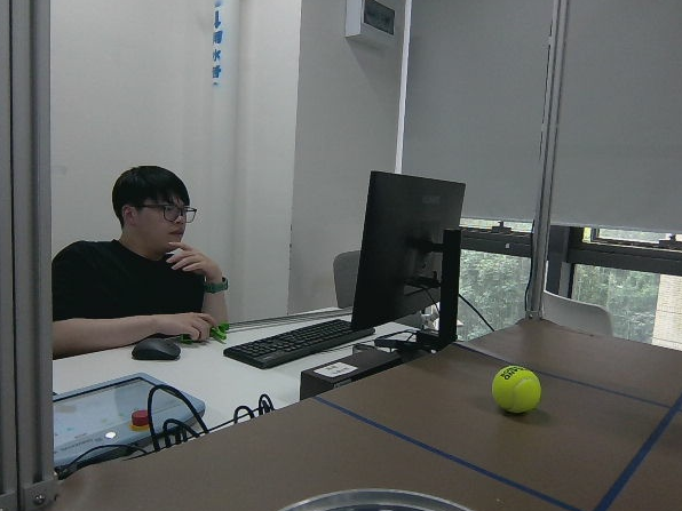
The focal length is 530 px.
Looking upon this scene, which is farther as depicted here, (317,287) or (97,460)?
(317,287)

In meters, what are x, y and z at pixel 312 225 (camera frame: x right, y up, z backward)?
(-0.134, 0.142, -2.527)

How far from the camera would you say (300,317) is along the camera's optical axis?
1.634 meters

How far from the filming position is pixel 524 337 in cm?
118.3

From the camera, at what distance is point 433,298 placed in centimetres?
129.2

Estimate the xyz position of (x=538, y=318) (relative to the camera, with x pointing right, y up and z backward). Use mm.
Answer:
(504, -161, -1357)

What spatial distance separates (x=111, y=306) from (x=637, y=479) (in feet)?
3.820

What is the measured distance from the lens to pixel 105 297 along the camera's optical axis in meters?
1.318

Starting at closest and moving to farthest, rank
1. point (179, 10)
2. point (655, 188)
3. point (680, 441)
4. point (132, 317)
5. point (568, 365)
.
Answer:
point (680, 441) → point (568, 365) → point (132, 317) → point (655, 188) → point (179, 10)

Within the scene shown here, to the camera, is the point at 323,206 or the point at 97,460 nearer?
the point at 97,460

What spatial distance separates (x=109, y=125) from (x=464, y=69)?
1767 mm

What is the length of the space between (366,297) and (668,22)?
204.6cm

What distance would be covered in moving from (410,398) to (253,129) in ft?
6.510

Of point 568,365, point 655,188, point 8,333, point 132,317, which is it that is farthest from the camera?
point 655,188

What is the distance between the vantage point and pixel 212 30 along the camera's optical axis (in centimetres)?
264.9

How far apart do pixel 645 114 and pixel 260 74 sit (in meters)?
1.718

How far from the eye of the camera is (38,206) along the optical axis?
1.507ft

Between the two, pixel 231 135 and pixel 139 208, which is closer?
pixel 139 208

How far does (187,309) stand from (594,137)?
194.4cm

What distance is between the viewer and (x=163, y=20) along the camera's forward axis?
2.462 metres

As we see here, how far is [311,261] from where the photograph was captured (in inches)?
100.02

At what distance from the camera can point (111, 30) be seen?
231.1 cm

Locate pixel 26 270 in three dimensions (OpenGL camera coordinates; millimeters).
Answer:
(-273, -13, -460)
